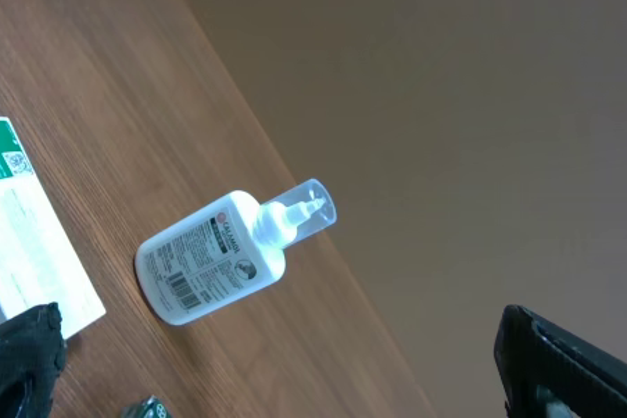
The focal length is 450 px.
Do I correct left or right to get aligned with the white box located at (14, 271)?
Answer:
Left.
Along the direction of approach, how far does the white box lie ahead of the tips, in cm?
Answer:
9.5 cm.
